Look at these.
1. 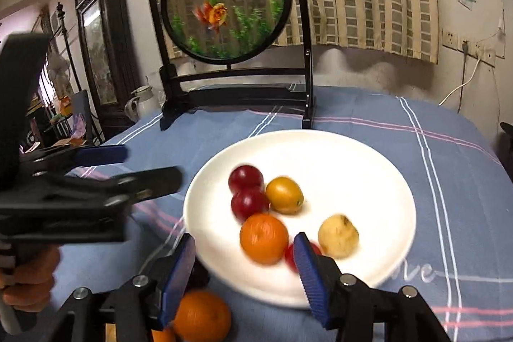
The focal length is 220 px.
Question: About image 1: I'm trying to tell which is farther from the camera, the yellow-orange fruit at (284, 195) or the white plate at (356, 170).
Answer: the white plate

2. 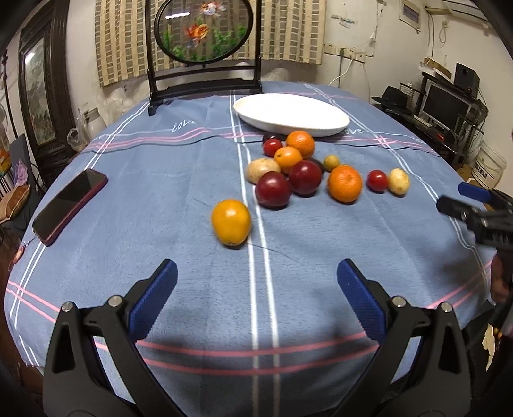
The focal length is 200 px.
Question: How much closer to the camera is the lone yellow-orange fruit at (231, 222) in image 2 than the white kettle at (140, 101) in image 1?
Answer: 77.0 cm

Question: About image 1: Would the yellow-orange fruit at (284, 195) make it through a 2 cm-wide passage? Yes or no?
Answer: no

